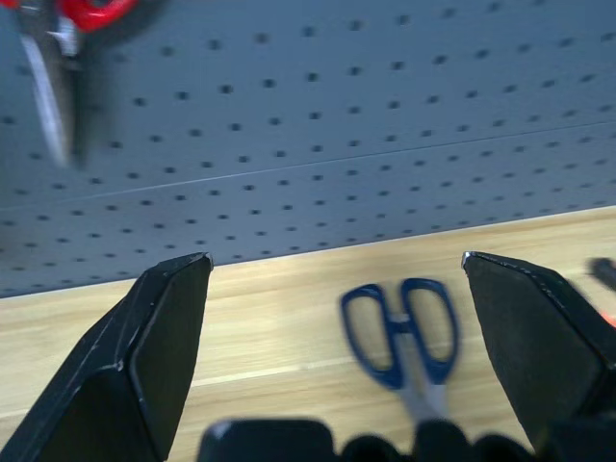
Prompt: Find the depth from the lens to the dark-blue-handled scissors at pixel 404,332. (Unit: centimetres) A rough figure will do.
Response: 26 centimeters

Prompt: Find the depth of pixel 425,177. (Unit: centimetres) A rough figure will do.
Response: 30 centimeters

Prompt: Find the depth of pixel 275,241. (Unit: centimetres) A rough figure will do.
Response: 33 centimeters

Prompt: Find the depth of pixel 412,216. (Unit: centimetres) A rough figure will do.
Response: 33 centimeters

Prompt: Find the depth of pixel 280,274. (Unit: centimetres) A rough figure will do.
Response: 30 centimeters

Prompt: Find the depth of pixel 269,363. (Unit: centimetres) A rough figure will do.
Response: 26 centimeters

